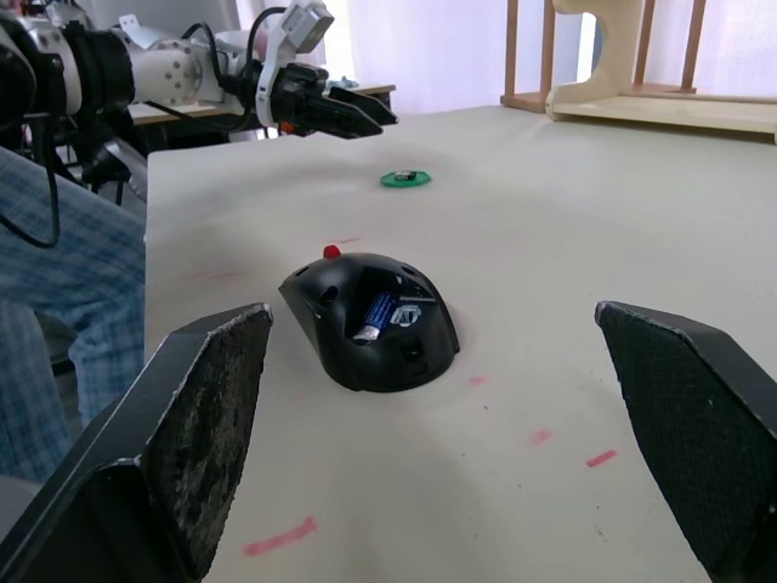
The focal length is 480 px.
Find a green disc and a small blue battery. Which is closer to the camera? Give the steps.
Green disc: pixel (406, 179), depth ≈ 45.0 cm
Small blue battery: pixel (379, 315), depth ≈ 20.5 cm
Comparison: 20.5 < 45.0
Closer: small blue battery
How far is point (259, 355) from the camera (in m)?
0.092
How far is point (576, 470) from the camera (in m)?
0.147
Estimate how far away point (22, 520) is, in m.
0.050
